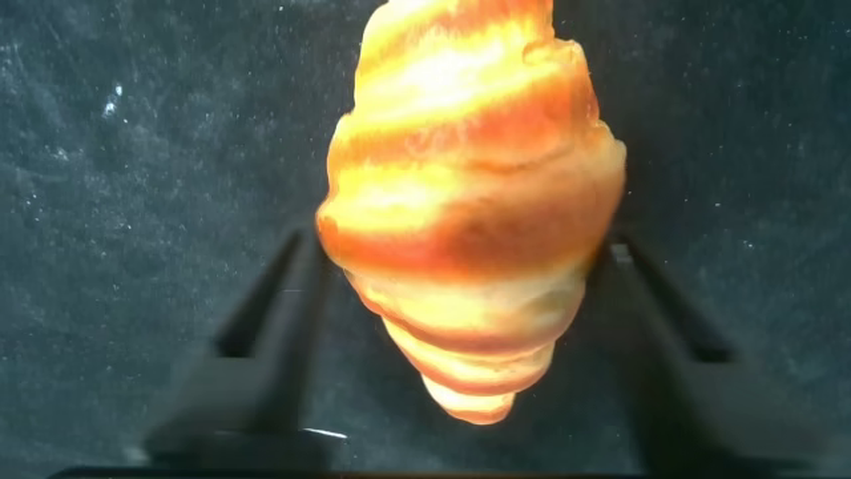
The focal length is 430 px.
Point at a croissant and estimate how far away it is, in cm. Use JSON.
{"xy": [464, 200], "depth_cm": 8.6}
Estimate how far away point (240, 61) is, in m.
0.114
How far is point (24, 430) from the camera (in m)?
0.185
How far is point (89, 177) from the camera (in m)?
0.130
